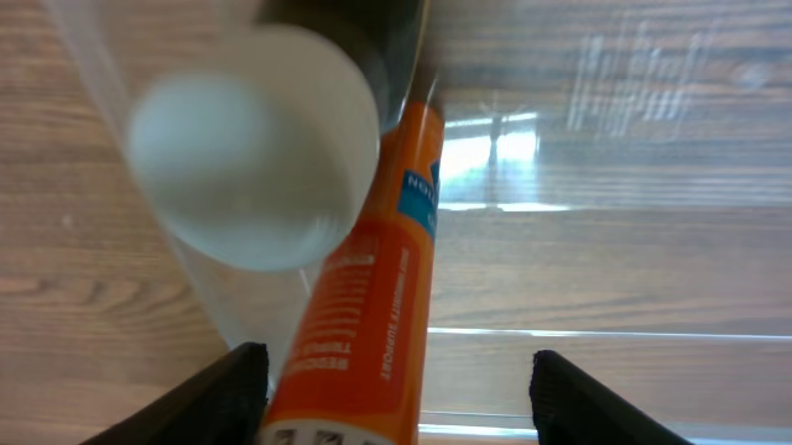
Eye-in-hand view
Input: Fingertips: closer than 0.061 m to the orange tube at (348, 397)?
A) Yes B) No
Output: A)
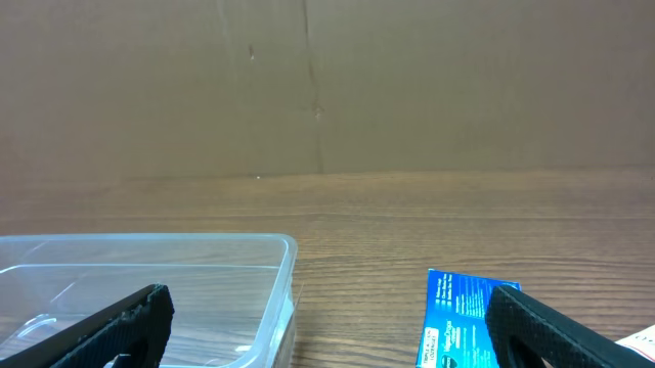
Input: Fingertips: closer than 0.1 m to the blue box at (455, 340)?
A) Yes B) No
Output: B)
